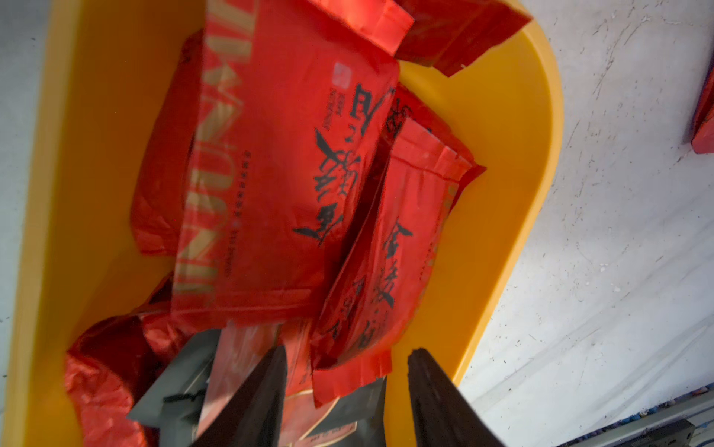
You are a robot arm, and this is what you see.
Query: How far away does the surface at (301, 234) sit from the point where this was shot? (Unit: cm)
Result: 8.1 cm
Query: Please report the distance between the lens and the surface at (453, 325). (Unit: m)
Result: 0.128 m
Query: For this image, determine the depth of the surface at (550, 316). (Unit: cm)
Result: 22.7 cm
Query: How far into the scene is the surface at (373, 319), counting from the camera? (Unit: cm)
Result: 9.4 cm
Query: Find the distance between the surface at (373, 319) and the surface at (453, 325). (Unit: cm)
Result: 5.7 cm
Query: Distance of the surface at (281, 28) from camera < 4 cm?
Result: no
